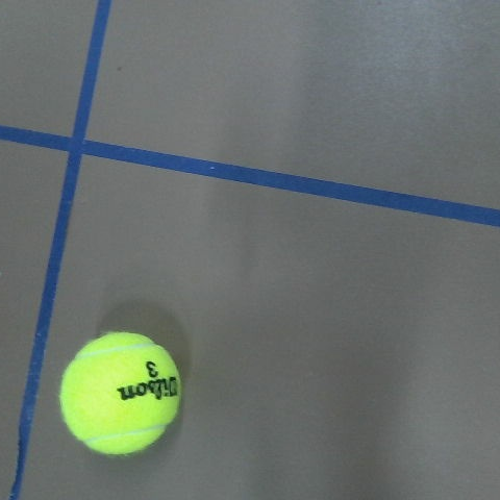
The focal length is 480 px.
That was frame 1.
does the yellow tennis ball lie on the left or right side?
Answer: Left
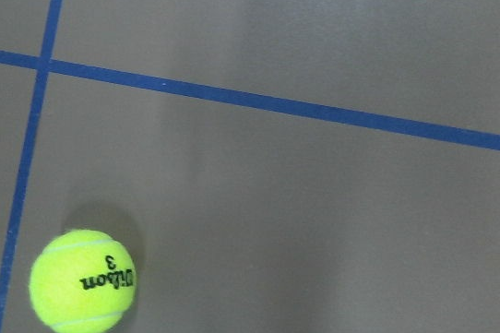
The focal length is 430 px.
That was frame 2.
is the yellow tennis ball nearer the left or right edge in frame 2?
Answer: Left
